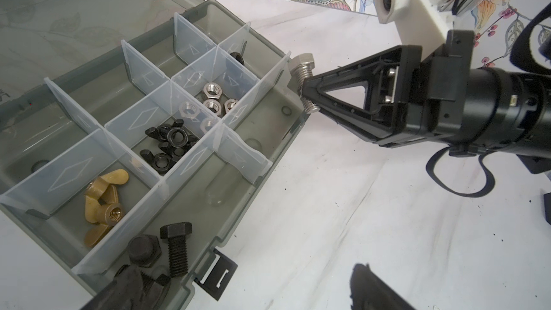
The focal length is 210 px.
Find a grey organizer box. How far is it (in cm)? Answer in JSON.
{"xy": [205, 194], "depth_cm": 22.6}
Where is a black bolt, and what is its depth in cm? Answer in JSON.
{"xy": [173, 232], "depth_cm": 18.1}
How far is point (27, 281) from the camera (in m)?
0.163
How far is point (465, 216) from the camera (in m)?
0.322
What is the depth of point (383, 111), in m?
0.171
